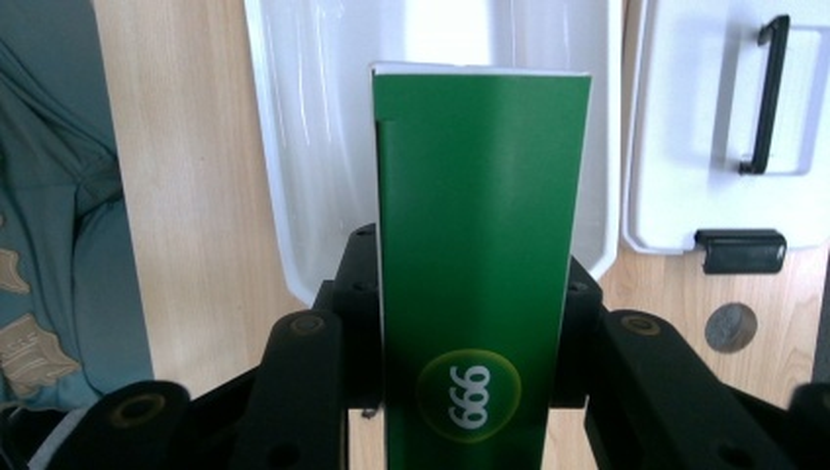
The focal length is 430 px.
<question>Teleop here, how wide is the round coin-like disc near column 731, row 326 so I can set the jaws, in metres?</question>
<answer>0.048 metres</answer>
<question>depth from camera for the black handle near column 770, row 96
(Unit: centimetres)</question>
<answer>30.4 centimetres</answer>
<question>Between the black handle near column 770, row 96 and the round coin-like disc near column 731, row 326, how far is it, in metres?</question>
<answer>0.200 metres</answer>
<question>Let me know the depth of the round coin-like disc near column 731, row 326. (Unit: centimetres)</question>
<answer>38.1 centimetres</answer>
